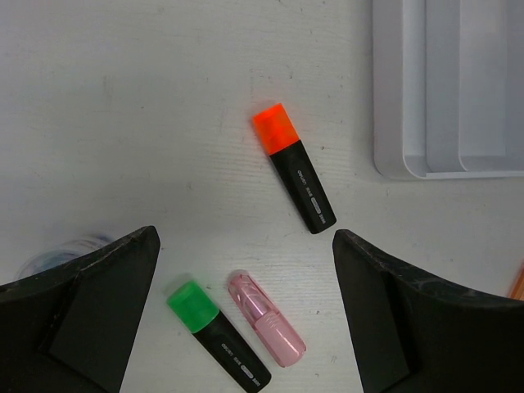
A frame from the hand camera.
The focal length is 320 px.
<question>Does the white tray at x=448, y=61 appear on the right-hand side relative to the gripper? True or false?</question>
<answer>True.</answer>
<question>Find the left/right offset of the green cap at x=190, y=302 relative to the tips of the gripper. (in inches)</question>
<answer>Left 1.7 inches.</answer>
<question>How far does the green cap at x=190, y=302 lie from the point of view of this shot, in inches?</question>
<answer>~9.4 inches.</answer>
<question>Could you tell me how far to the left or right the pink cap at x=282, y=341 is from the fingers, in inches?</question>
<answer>Right 1.1 inches.</answer>
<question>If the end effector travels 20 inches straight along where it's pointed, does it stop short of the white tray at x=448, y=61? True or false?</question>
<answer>False.</answer>
